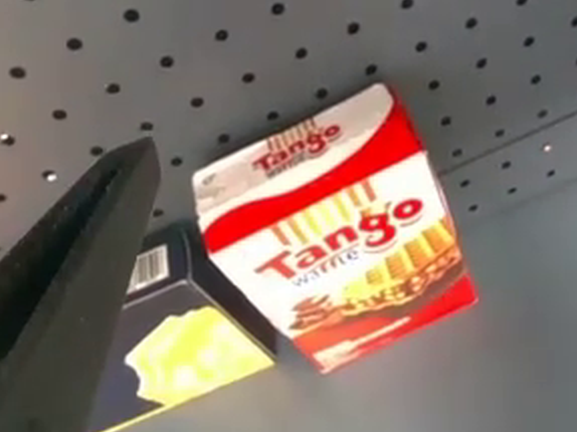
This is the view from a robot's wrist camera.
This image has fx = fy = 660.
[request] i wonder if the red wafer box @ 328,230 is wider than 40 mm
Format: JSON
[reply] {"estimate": true}
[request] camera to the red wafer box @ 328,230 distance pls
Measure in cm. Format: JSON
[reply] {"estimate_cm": 28}
